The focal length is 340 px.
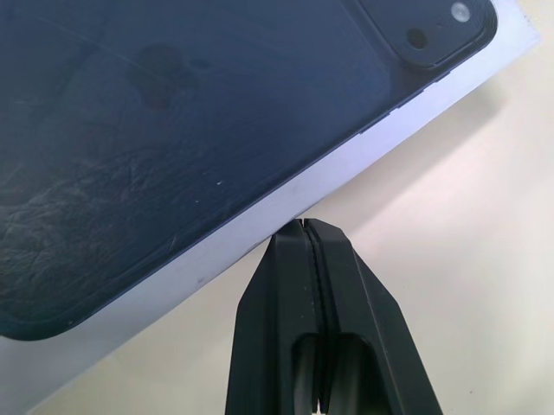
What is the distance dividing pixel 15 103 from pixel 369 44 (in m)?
0.098

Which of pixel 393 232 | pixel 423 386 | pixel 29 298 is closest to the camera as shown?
pixel 423 386

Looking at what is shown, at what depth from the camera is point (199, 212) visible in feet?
0.280

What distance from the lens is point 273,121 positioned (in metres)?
0.093

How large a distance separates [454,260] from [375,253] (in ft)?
0.103

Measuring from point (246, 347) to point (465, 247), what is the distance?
10.2 cm

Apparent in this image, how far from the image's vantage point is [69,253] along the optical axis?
0.079m

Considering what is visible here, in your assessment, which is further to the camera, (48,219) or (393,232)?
(393,232)

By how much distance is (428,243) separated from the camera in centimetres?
12.6

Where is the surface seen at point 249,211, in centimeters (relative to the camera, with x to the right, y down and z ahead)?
(-0.6, 0.1, 8.7)

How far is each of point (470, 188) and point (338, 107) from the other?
68 millimetres

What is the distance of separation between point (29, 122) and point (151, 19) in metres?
0.041

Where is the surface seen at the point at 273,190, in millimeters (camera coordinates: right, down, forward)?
(0, -4, 89)

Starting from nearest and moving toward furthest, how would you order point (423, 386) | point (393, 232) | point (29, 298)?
point (423, 386) → point (29, 298) → point (393, 232)

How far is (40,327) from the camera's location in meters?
0.075

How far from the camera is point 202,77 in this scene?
0.091m

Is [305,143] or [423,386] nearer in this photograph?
[423,386]

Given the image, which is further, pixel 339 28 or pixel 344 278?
pixel 339 28

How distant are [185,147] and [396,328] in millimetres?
64

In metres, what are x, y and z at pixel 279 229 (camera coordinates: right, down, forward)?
(0.002, 0.006, 0.086)

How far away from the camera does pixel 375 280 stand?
71 mm

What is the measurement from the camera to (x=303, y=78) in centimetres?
9.6

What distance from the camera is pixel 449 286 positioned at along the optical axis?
126 millimetres
